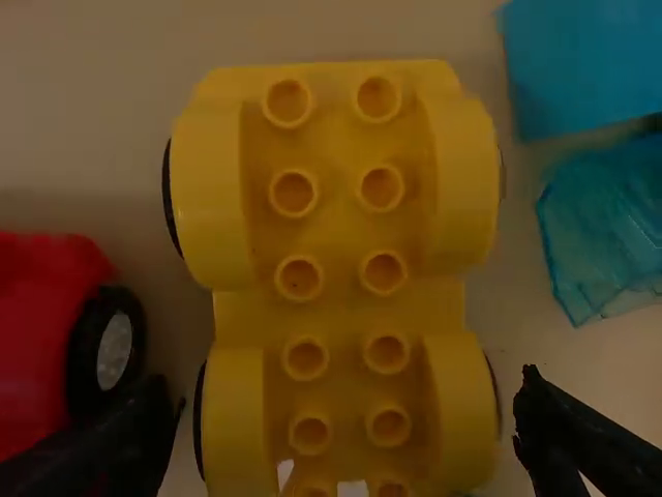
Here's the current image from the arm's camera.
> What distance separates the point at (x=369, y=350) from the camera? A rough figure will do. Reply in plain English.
From the look of it, the point at (x=369, y=350) is 8 cm from the camera.
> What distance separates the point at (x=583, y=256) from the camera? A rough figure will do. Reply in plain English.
From the look of it, the point at (x=583, y=256) is 10 cm from the camera.
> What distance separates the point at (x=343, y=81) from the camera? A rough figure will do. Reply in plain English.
From the look of it, the point at (x=343, y=81) is 7 cm from the camera.
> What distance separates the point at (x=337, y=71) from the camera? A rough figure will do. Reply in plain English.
From the look of it, the point at (x=337, y=71) is 7 cm from the camera.
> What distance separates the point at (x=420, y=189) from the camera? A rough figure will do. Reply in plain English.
From the look of it, the point at (x=420, y=189) is 7 cm from the camera.
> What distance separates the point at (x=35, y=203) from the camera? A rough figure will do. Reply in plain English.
From the look of it, the point at (x=35, y=203) is 9 cm from the camera.
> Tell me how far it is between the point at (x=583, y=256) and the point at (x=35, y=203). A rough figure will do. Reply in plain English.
The distance from the point at (x=583, y=256) to the point at (x=35, y=203) is 13 cm.
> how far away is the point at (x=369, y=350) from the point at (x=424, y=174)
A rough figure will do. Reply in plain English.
Between the point at (x=424, y=174) and the point at (x=369, y=350), the distance is 3 cm.
